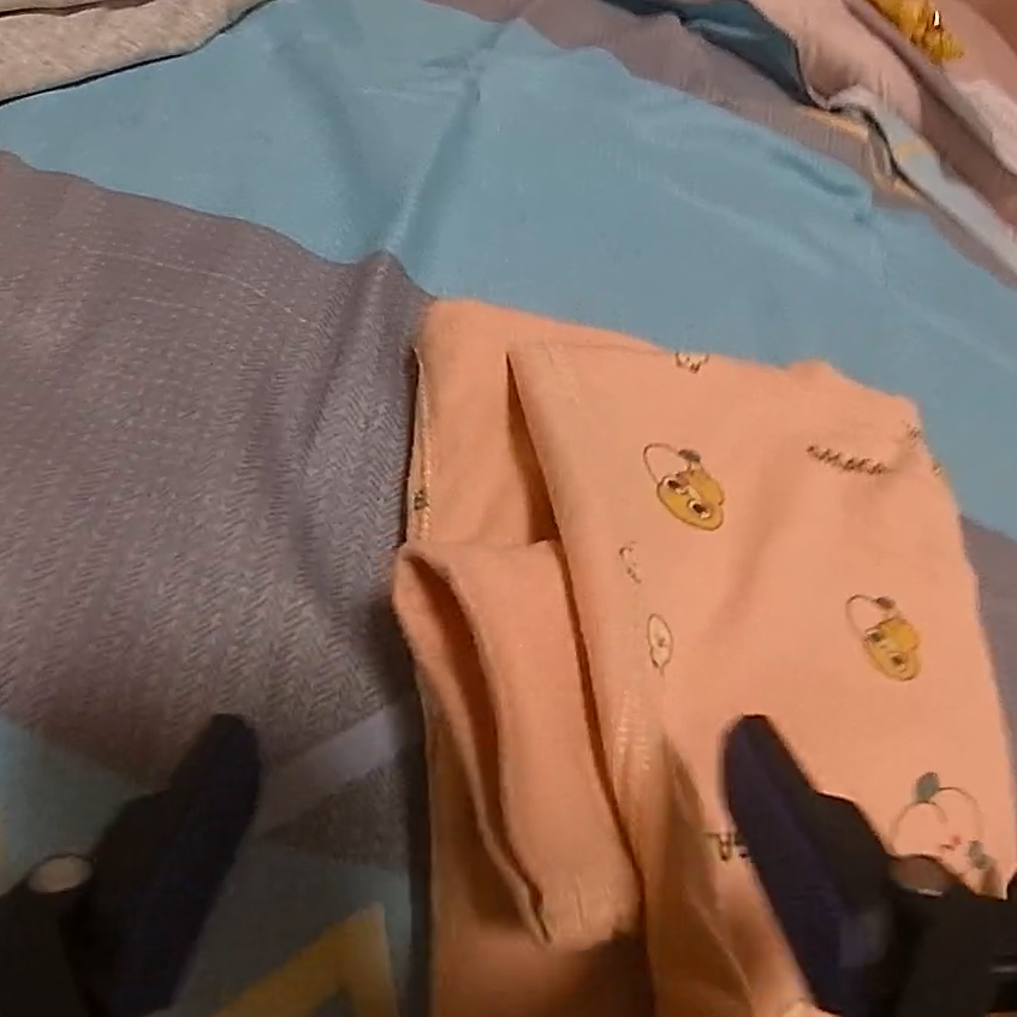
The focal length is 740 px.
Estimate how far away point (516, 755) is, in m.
0.125
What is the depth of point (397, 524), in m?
0.178
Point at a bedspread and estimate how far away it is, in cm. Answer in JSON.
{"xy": [17, 422], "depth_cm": 15.3}
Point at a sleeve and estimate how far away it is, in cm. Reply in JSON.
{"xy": [511, 743], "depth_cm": 12.5}
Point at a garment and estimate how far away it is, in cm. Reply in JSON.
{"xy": [712, 590], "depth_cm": 16.6}
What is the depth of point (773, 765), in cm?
9.8
